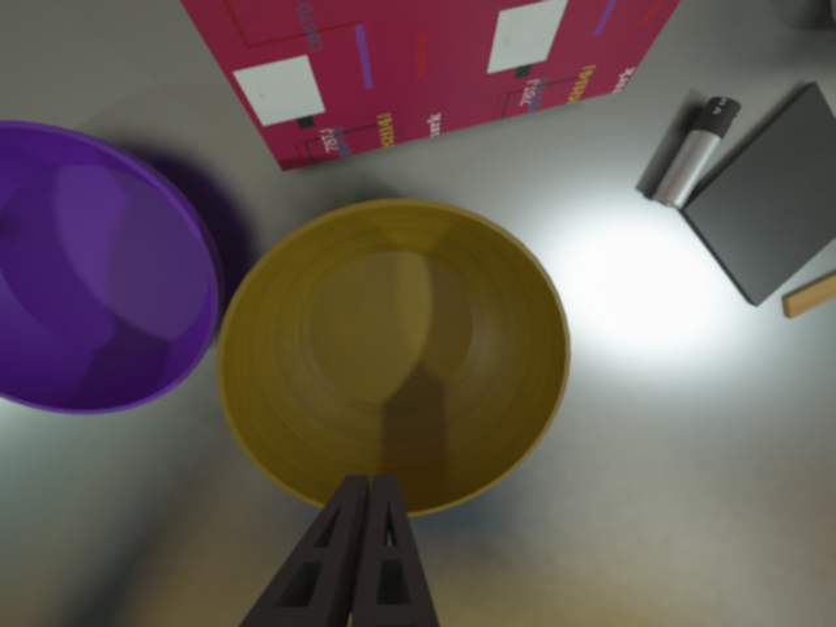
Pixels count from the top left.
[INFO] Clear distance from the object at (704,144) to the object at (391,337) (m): 0.086
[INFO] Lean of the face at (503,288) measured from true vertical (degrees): 33
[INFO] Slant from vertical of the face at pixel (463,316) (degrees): 90
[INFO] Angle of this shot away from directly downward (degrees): 21
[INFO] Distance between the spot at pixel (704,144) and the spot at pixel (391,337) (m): 0.176
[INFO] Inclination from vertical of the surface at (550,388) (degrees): 6
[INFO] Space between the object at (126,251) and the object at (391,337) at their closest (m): 0.009
